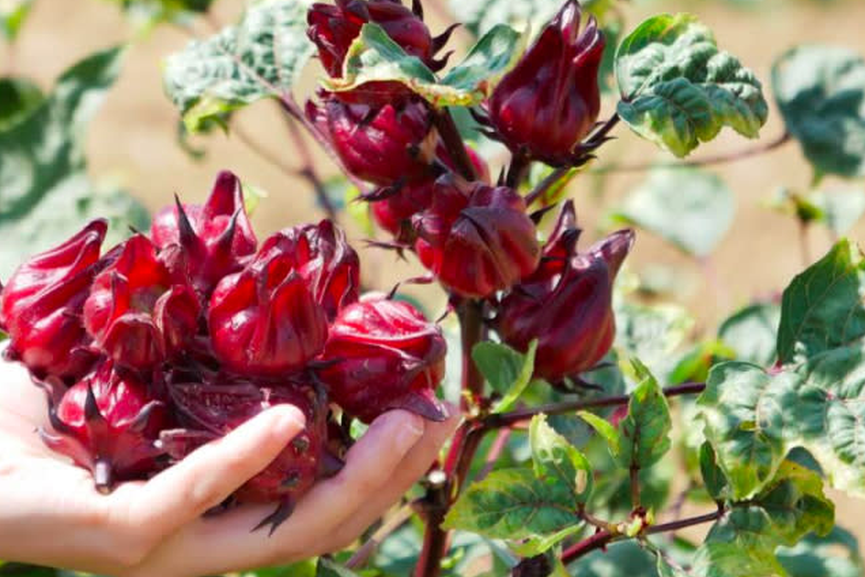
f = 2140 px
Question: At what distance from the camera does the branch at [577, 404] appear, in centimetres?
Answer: 62.6

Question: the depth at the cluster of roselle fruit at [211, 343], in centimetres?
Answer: 59.0

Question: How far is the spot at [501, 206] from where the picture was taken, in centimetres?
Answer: 58.2

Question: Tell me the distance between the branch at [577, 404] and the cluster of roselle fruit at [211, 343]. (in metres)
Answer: 0.113

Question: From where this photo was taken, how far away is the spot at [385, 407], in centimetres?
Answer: 59.1

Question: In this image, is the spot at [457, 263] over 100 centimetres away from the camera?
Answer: no

